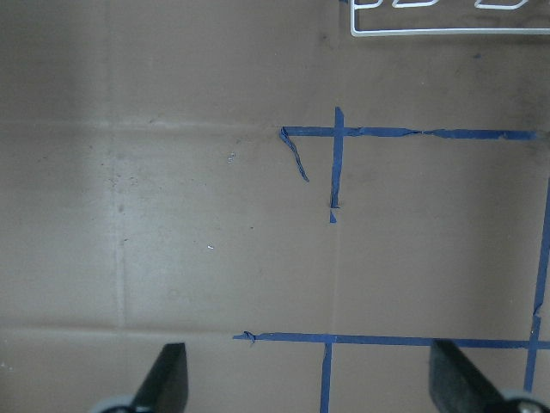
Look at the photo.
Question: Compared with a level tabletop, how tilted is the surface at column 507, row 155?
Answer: Around 0 degrees.

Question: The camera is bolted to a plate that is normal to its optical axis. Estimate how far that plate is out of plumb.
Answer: Around 81 degrees.

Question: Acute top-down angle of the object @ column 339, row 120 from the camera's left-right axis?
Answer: Around 88 degrees.

